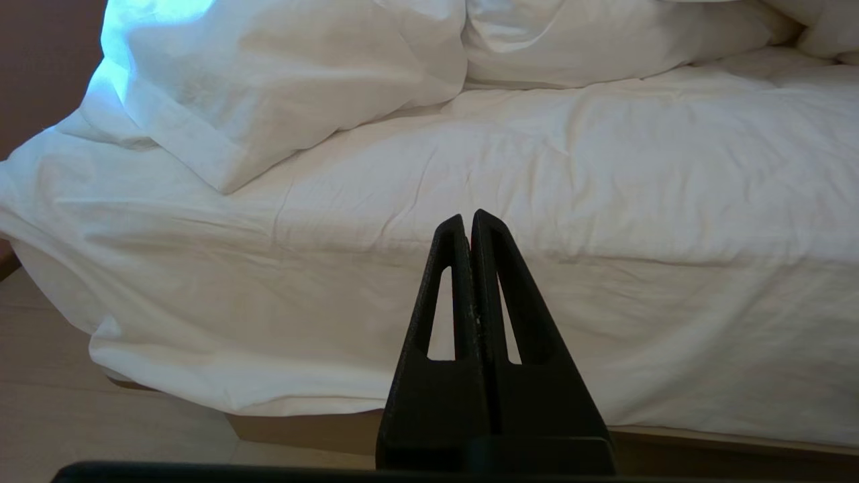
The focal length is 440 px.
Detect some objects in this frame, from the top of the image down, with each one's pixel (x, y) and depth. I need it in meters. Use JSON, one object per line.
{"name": "white pillow", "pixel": [512, 43], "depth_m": 0.539}
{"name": "white pillow", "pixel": [231, 89], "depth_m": 0.434}
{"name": "white bed sheet", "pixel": [690, 235], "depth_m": 0.382}

